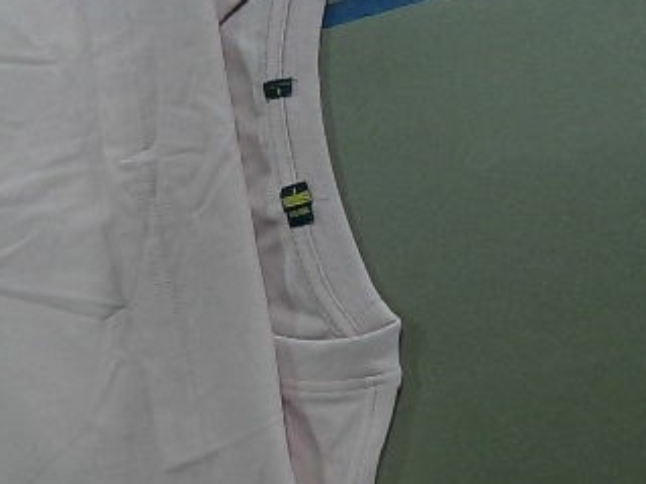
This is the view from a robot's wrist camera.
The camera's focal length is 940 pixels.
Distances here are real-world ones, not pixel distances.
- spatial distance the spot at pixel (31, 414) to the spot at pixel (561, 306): 0.228m
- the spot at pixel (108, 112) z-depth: 0.416m
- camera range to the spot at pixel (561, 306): 0.346m
